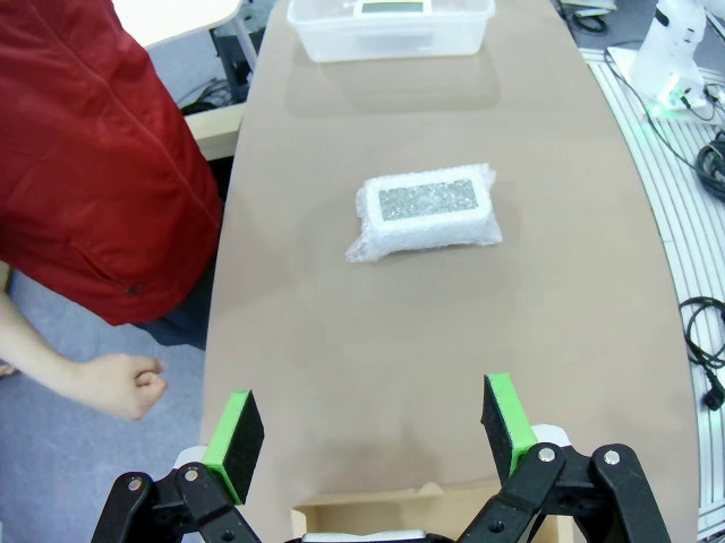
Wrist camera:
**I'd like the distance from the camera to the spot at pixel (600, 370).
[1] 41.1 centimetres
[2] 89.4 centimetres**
1

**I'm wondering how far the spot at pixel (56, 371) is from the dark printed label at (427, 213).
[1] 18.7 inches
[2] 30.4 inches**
1

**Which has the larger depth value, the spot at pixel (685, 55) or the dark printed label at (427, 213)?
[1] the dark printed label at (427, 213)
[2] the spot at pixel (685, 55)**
2

